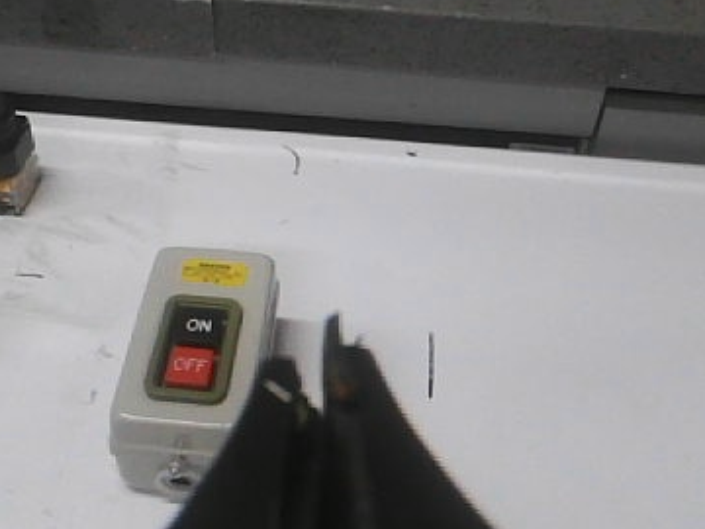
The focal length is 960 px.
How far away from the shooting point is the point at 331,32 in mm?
506

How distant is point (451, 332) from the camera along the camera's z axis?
0.468 meters

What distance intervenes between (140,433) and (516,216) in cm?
24.5

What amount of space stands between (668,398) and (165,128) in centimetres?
31.3

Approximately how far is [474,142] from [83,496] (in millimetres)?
302

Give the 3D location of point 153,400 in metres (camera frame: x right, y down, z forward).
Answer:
(-0.077, 0.052, 0.375)

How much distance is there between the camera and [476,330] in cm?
47.0

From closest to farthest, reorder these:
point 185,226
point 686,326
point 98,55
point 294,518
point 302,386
point 294,518 → point 302,386 → point 686,326 → point 185,226 → point 98,55

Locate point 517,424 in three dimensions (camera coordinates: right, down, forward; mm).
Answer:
(72, 69, 434)

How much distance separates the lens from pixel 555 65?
510mm

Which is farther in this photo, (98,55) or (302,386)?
(98,55)

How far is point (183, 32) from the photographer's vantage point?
512 mm

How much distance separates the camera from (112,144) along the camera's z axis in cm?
55.3

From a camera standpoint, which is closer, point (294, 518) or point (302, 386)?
point (294, 518)

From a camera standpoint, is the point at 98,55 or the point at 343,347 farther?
the point at 98,55

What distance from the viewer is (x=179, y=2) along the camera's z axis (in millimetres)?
498

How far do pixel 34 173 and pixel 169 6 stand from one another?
0.118 metres

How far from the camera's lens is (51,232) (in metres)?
0.502

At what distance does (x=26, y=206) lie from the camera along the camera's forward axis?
51.4 cm

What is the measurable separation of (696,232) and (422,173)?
14.9 centimetres

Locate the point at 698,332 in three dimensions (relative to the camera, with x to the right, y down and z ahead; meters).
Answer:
(0.165, 0.031, 0.475)

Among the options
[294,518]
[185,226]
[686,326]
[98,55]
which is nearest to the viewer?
[294,518]
